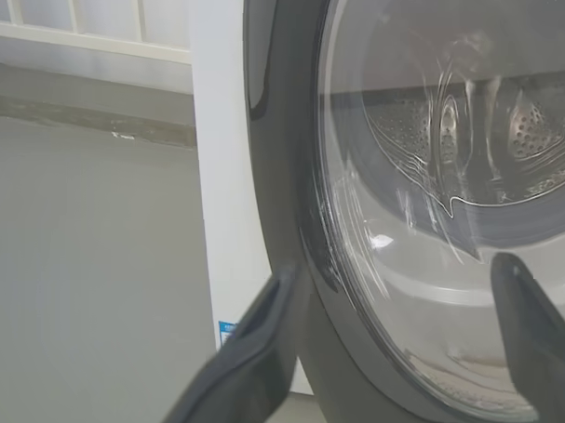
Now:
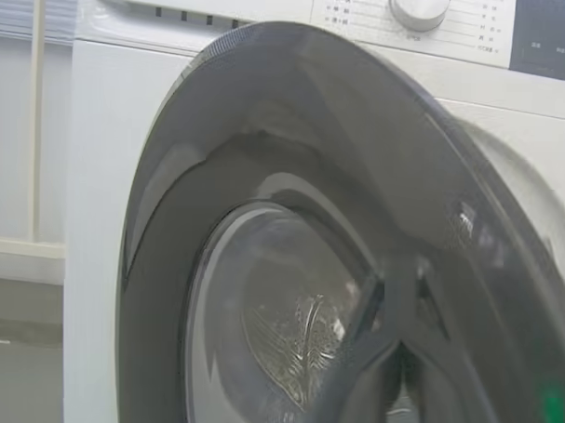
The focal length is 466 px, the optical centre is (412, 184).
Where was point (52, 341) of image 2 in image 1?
[172, 136]
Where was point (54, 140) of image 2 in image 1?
out of view
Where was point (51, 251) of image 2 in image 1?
[160, 52]
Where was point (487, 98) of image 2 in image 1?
out of view
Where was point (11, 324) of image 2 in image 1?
[133, 121]
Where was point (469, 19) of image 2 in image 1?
out of view
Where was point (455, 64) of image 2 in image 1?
out of view
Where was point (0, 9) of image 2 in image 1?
out of view
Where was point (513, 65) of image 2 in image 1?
out of view
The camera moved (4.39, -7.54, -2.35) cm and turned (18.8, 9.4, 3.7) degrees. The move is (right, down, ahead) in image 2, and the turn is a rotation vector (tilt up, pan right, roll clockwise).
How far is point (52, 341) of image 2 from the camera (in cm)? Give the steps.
In image 1: (172, 136)
Lens distortion: too large to triangulate
Depth by eye: about 110.4 cm
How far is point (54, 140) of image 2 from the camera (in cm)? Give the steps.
In image 1: out of view, so can't triangulate
Depth by eye: about 108.9 cm
